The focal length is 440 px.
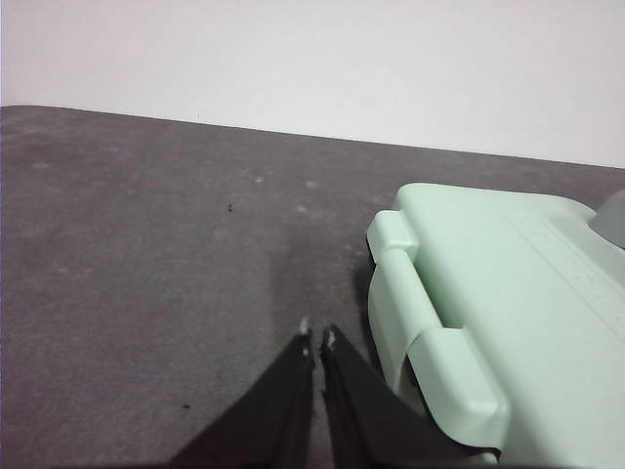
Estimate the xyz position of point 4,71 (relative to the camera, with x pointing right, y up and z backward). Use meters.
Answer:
(-0.440, 0.228, -0.618)

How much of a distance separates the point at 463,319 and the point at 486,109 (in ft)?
1.946

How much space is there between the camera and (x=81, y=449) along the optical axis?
22.2 centimetres

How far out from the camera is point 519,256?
10.68 inches

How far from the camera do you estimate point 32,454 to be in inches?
8.48

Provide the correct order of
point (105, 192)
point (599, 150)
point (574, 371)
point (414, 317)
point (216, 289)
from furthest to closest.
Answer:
point (599, 150) → point (105, 192) → point (216, 289) → point (414, 317) → point (574, 371)

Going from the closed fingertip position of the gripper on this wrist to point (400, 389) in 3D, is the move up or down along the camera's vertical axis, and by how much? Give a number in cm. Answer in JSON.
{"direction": "down", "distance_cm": 5.3}

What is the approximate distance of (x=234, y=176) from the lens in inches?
20.90

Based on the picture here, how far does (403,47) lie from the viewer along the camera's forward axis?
2.160 ft

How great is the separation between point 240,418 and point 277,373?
16mm

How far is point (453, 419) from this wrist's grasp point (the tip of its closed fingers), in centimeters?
9.3

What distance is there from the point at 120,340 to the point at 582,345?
0.858 feet

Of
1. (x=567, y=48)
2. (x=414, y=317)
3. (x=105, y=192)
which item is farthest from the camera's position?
(x=567, y=48)

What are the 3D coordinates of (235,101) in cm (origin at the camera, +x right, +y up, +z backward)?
(-12.7, 20.3, -67.4)

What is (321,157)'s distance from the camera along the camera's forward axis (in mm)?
632

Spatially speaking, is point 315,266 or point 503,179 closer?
point 315,266

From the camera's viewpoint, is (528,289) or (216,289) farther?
(216,289)

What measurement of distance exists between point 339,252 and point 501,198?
0.485 ft

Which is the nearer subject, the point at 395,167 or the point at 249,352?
the point at 249,352

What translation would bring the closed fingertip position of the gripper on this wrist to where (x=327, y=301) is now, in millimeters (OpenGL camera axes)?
(5, -23, -227)

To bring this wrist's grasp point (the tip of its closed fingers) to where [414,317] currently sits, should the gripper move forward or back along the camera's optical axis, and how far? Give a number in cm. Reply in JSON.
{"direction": "forward", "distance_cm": 11.1}

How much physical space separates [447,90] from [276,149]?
29.0cm

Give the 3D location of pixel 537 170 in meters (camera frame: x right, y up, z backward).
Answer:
(0.350, 0.104, -0.717)

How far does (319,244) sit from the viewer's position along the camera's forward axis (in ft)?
1.386

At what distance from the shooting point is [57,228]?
0.384m

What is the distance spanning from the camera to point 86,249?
36.3cm

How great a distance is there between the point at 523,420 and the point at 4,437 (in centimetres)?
24.3
